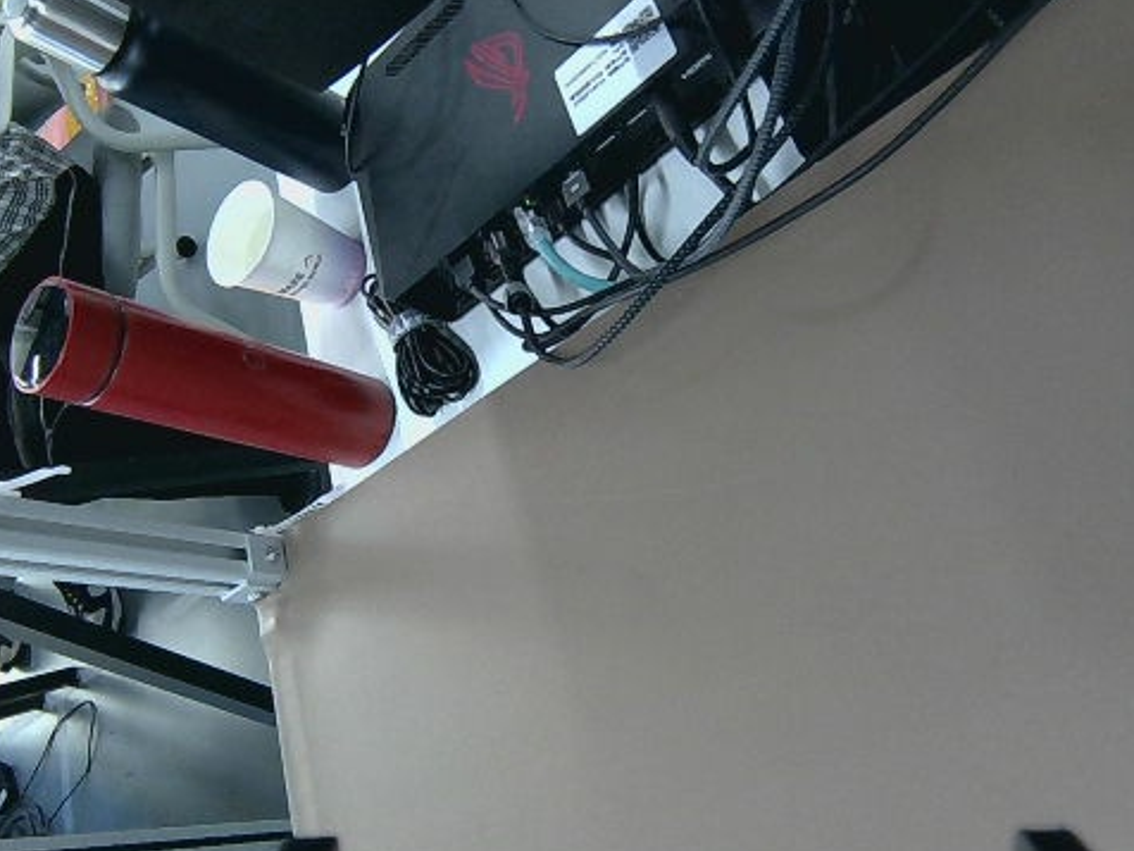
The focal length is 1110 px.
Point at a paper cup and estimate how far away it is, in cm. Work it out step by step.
Position in the image: (270, 249)
Edge pixels: (279, 294), (295, 207)
Apparent size = sqrt((295 - 279)^2 + (294 - 207)^2) = 88 px
Physical size: about 6.1 cm
Distance = focal length * physical size / apparent size = 1110 * 6.1 / 88 = 76.9 cm
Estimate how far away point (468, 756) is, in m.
0.588
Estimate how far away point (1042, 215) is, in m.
0.441
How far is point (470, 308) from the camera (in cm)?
73.0
